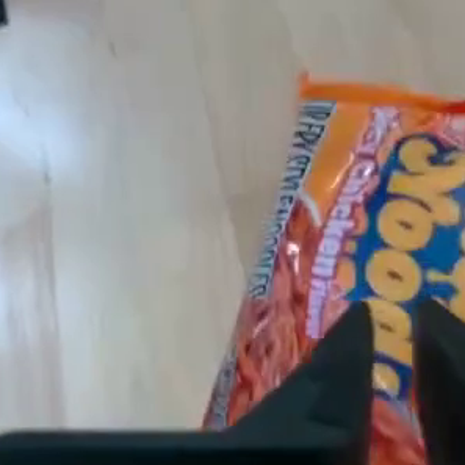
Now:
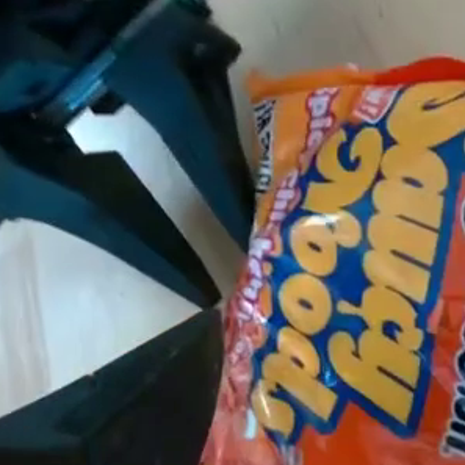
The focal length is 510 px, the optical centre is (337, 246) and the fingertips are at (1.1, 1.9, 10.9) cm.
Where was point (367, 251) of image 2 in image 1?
[464, 228]
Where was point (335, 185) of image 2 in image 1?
[425, 176]
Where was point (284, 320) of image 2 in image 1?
[370, 292]
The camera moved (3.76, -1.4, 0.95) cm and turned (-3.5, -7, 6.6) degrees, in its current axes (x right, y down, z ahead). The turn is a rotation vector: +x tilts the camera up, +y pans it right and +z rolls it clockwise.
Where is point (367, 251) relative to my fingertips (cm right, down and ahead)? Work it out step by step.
In image 1: (464, 228)
Lens distortion: small
With the camera's turn undone = (464, 228) rotated by (3.5, 7, -6.6) degrees = (528, 177)
Shift in x = 528 - 367 = 161 px
Pixels from centre = 528 - 337 = 191 px
Depth = (focal length * move right - pixels from centre * move ahead) / shift = (510 * 3.76 - 191 * 0.95) / 161 = (1917.6 - 181.45) / 161 = 1736.15 / 161 = 10.8 cm
Right of the camera = (x - centre x) * depth / focal length = (367 - 337) * 10.8 / 510 = 0.6 cm
Down from the camera = (y - centre y) * depth / focal length = (251 - 246) * 10.8 / 510 = 0.1 cm
From the fingertips = (right, down, depth) - fingertips = (0.6, 0.1, 10.8) - (1.1, 1.9, 10.9) = (-0.5, -1.8, -0.1) cm
Would the fingertips close on that exact spot? maybe
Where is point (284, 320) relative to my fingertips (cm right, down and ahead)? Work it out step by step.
In image 1: (370, 292)
Lens distortion: small
With the camera's turn undone = (370, 292) rotated by (3.5, 7, -6.6) degrees = (436, 253)
Shift in x = 436 - 284 = 152 px
Pixels from centre = 436 - 337 = 99 px
Depth = (focal length * move right - pixels from centre * move ahead) / shift = (510 * 3.76 - 99 * 0.95) / 152 = (1917.6 - 94.05) / 152 = 1823.55 / 152 = 12.0 cm
Right of the camera = (x - centre x) * depth / focal length = (284 - 337) * 12.0 / 510 = -1.2 cm
Down from the camera = (y - centre y) * depth / focal length = (320 - 246) * 12.0 / 510 = 1.7 cm
From the fingertips = (right, down, depth) - fingertips = (-1.2, 1.7, 12.0) - (1.1, 1.9, 10.9) = (-2.3, -0.2, 1.1) cm
Would the fingertips close on that exact spot? maybe
